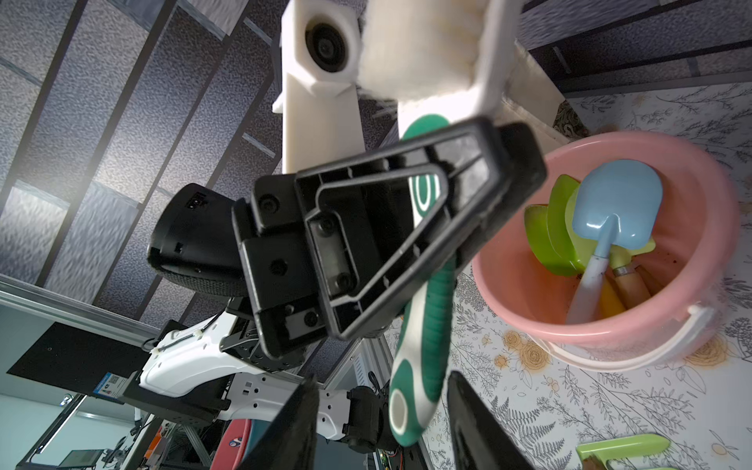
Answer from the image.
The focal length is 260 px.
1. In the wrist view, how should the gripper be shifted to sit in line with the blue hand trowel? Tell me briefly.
Just 25.4 centimeters right and 0.0 centimeters up.
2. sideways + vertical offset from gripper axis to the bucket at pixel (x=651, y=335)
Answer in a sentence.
Shift 20.9 centimeters right and 6.7 centimeters down.
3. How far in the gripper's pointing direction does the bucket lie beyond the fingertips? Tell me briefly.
About 9.0 centimeters along the axis.
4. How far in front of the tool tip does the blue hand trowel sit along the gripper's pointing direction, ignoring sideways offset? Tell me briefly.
Roughly 20.9 centimeters.
